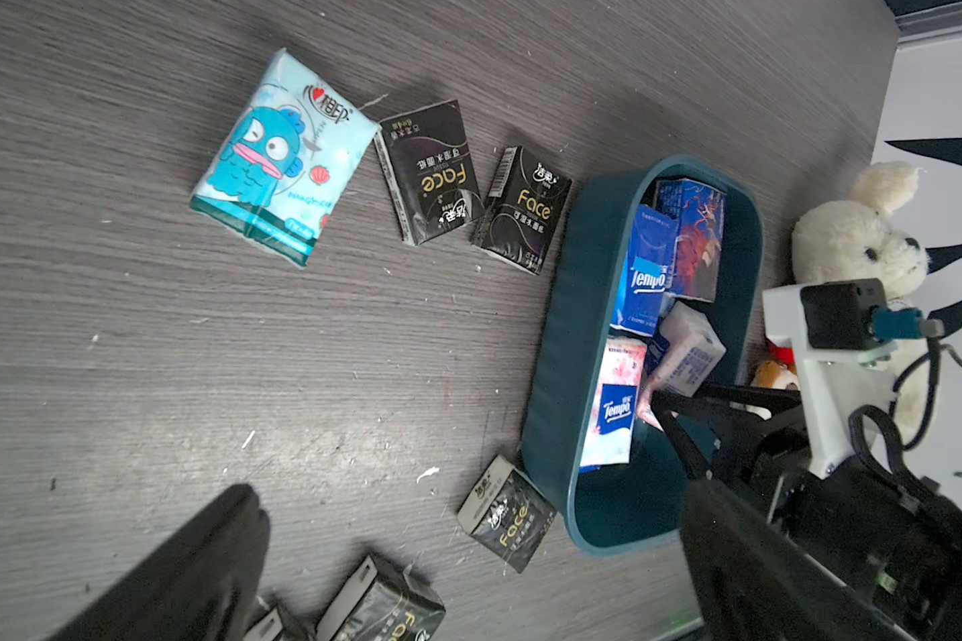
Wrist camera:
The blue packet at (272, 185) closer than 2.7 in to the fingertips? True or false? false
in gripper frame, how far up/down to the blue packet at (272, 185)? up by 1.0 in
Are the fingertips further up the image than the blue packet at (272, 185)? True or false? false
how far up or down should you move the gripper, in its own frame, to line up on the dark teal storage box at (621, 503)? down by 8.6 in
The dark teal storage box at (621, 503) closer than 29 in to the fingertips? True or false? true
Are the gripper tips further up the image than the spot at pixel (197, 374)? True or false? false
